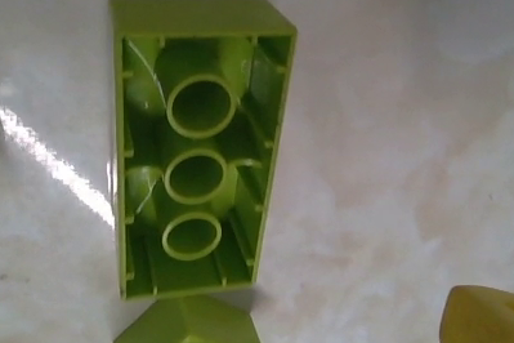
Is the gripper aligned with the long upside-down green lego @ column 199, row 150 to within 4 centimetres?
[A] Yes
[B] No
A
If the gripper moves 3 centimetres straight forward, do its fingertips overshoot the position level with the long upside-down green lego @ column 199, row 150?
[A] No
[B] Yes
B
